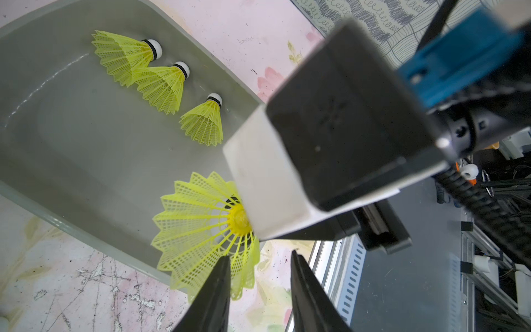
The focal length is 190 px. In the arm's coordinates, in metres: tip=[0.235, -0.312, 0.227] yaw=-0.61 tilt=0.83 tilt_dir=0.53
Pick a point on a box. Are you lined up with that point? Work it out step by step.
Box: pixel (86, 144)
Where the gripper would land if it went straight down: (247, 258)
Gap right in the picture ≈ -0.156 m
Gap up in the picture ≈ 0.110 m
Picture right, in the arm's axes = (cos(yaw), sin(yaw)) = (cos(-0.61), sin(-0.61)) = (0.820, -0.573)
Picture up, in the arm's axes = (-sin(yaw), cos(yaw)) = (0.573, 0.820)
Move = gap right * picture right + gap up * picture up = -0.156 * (0.820, -0.573) + 0.110 * (0.573, 0.820) = (-0.065, 0.180) m
New position = tip + move = (0.235, -0.312) + (-0.065, 0.180) = (0.170, -0.132) m
Length of the move = sqrt((-0.065)^2 + 0.180^2) = 0.191 m
Lined up (within 0.02 m)? 0.191 >= 0.02, so no
